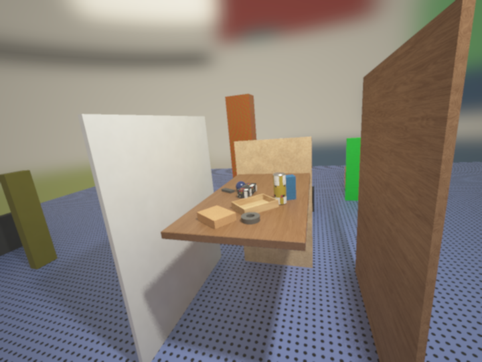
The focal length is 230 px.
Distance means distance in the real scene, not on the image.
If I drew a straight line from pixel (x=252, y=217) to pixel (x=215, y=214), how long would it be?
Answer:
~0.139 m
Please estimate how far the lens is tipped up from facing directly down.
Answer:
~76 deg
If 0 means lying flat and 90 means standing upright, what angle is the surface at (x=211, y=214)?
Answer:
~1 deg
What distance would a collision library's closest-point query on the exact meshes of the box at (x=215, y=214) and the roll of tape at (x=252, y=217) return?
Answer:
~0.019 m
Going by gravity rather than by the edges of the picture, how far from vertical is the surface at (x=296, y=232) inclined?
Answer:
~90 deg
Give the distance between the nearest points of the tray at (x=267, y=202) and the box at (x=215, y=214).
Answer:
~0.044 m
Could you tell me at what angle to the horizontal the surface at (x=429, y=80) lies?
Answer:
~90 deg
